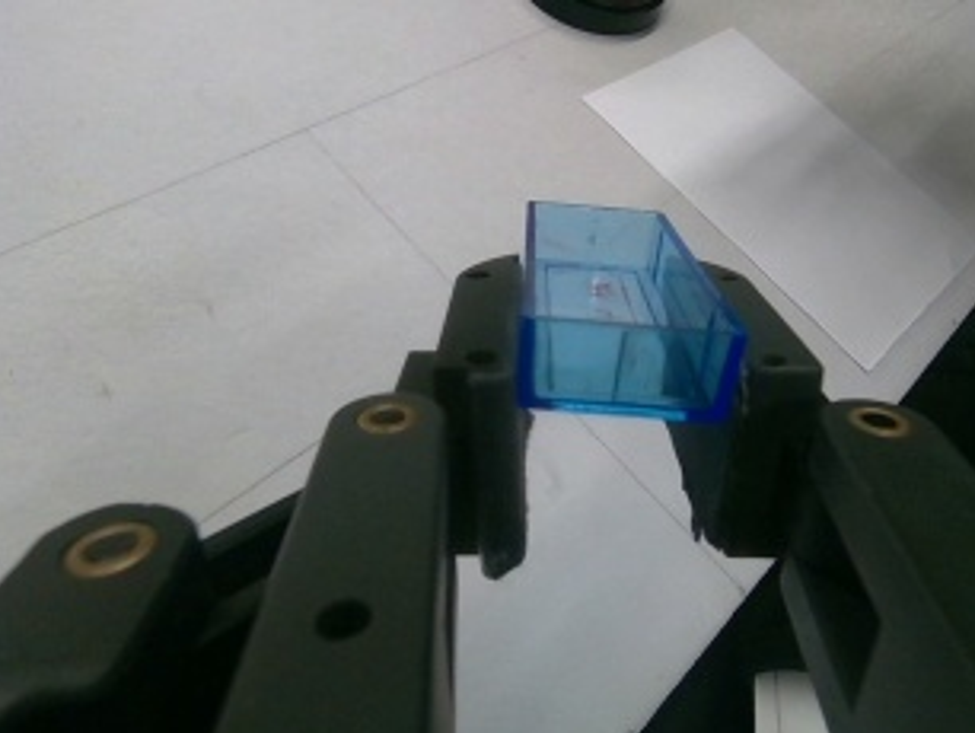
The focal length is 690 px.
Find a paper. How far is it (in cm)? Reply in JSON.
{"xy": [849, 237], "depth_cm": 27.3}
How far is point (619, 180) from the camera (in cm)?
25.4
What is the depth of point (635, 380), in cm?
9.2
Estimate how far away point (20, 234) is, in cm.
18.4
